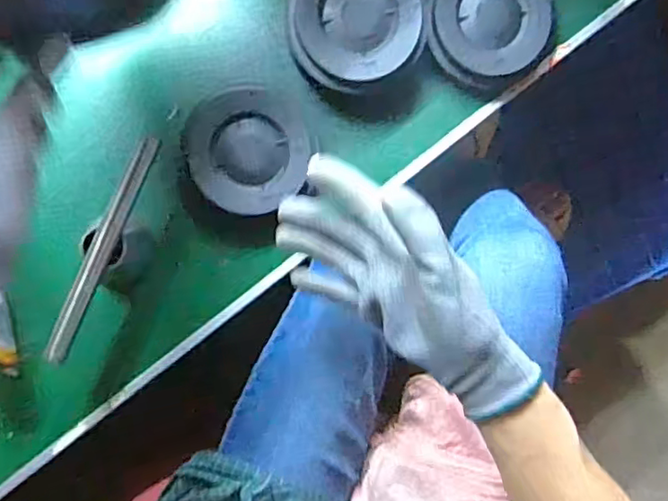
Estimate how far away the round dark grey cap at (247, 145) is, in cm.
54.5
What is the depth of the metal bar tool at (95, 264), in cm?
50.0
